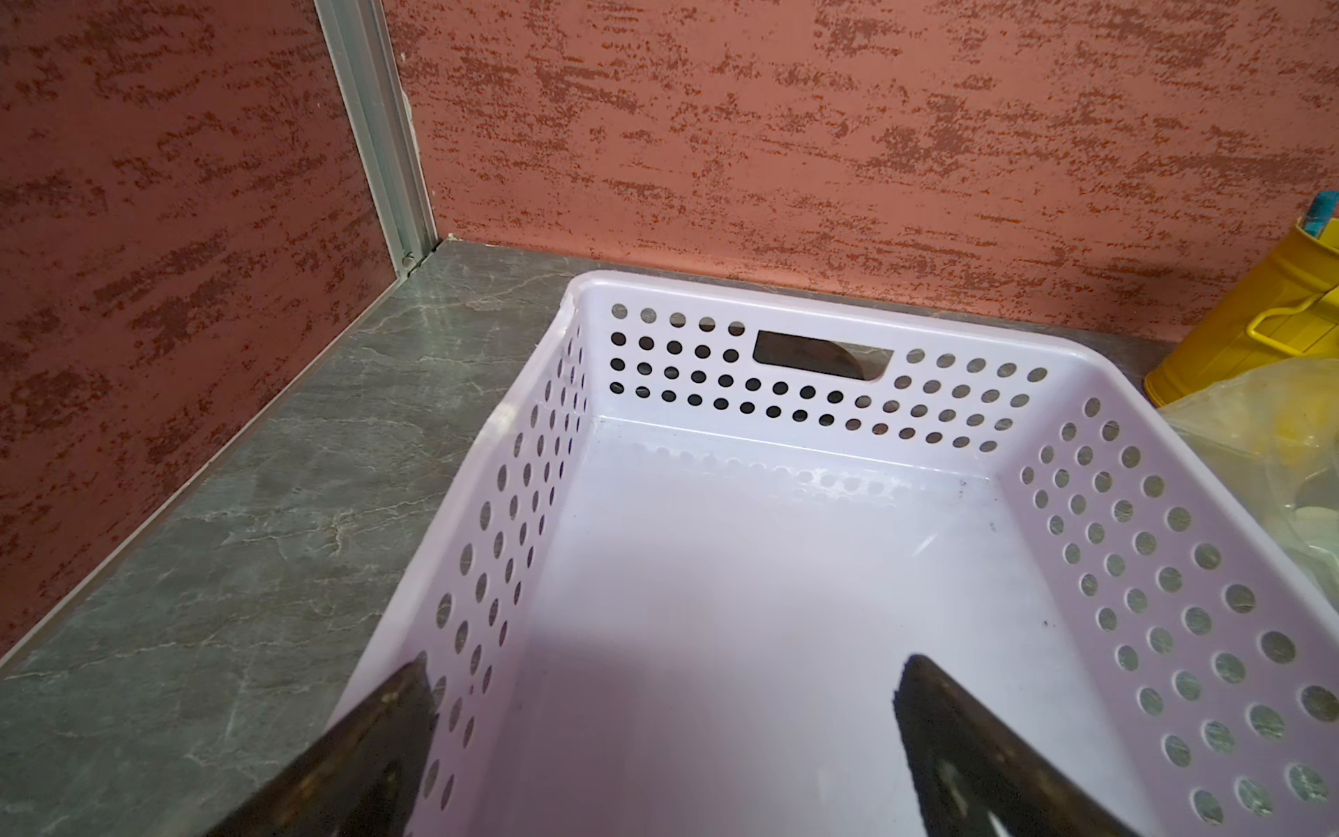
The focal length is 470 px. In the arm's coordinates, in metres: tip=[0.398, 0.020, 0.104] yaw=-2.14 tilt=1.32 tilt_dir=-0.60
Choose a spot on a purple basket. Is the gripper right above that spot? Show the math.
Purple basket: pixel (797, 305)
Spot straight below the gripper: (641, 797)
Error right in the picture ≈ 0.062 m
Error up in the picture ≈ 0.154 m
Picture right, in the arm's axes = (cos(yaw), sin(yaw)) = (cos(-2.14), sin(-2.14)) = (-0.539, -0.842)
Picture up, in the arm's axes = (-sin(yaw), cos(yaw)) = (0.842, -0.539)
Move = error right · picture right + error up · picture up = 0.062 · (-0.539, -0.842) + 0.154 · (0.842, -0.539) = (0.096, -0.135) m
Goal = tip + move = (0.398, 0.020) + (0.096, -0.135) = (0.494, -0.115) m
Length of the move = √(0.096² + (-0.135)²) = 0.166 m
Lined up (within 0.02 m)? 0.166 ≥ 0.02, so no
